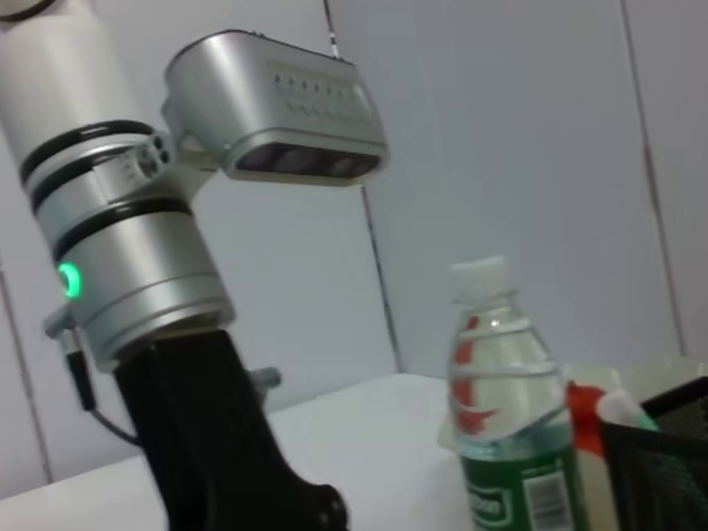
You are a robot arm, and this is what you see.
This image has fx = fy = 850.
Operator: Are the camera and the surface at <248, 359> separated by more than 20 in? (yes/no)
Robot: Yes
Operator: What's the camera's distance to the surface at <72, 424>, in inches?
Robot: That's 34.2 in.
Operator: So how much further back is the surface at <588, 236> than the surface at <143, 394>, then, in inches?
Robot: The surface at <588, 236> is farther by 15.1 in.
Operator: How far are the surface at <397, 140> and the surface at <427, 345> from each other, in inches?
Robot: Somewhere around 9.0 in.
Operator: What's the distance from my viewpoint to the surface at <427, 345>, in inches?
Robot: Approximately 37.7 in.
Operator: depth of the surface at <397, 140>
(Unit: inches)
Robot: It's 36.1 in away.
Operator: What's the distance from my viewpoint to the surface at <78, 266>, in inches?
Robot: Roughly 13.8 in.
